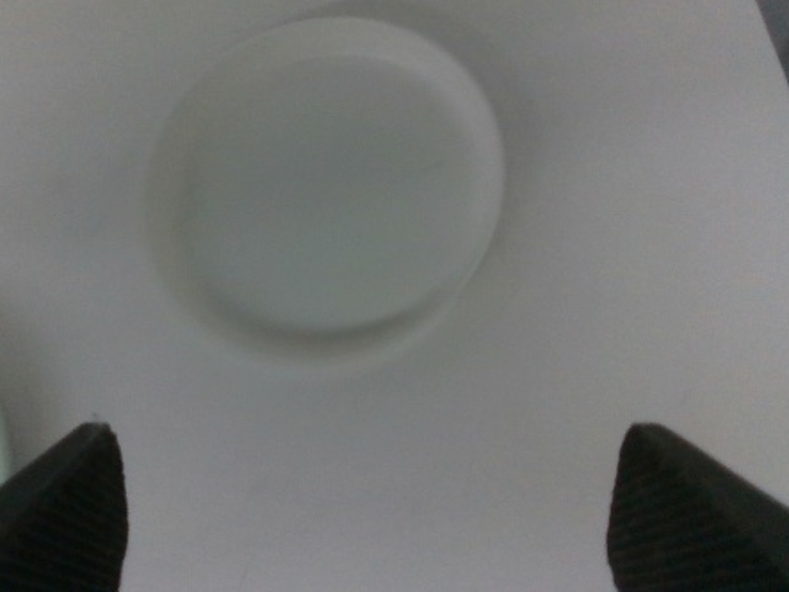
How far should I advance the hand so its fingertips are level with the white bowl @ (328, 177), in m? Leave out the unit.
0.307
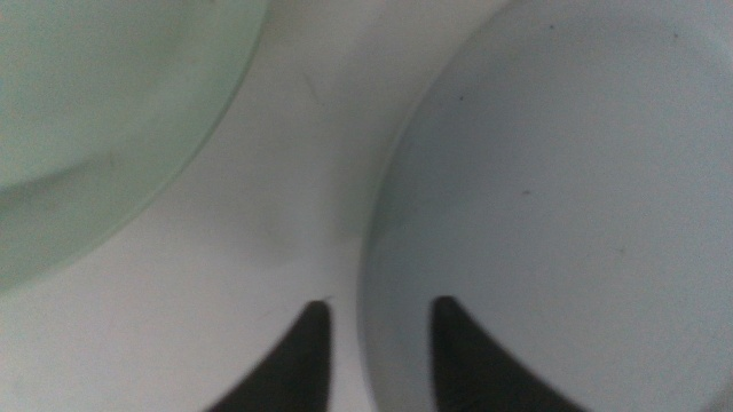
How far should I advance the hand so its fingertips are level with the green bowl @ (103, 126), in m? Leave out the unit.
0.026
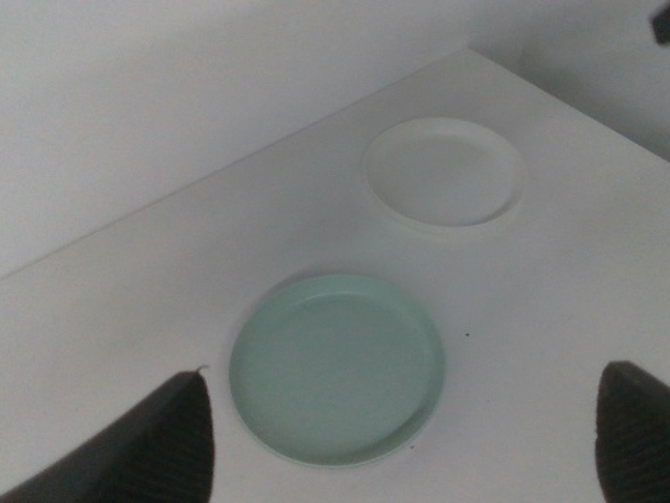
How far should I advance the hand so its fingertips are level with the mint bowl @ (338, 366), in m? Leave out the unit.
0.383
